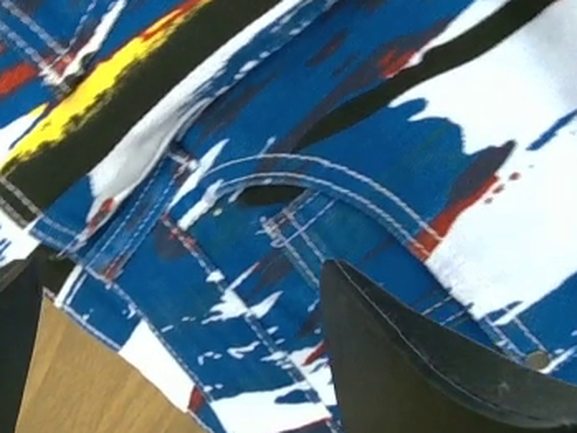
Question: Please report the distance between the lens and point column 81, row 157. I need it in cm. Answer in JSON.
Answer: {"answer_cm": 20.4}

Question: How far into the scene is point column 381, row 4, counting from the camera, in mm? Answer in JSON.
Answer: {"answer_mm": 201}

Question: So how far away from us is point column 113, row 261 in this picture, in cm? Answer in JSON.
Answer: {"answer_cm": 24.1}

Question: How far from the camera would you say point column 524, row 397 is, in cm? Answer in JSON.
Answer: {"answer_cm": 7.7}

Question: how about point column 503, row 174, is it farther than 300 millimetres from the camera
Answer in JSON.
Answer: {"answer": false}

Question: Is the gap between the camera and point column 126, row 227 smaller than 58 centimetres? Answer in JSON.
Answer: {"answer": true}

